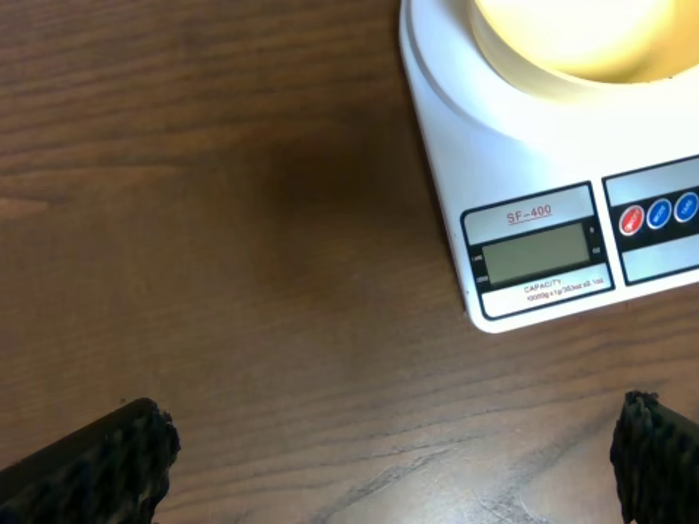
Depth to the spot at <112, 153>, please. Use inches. 10.5
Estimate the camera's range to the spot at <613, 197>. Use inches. 8.7
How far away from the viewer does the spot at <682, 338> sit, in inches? 9.1
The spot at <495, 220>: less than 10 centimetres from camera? No
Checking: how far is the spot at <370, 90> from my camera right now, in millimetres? 258
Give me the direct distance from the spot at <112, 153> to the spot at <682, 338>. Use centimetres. 31.9
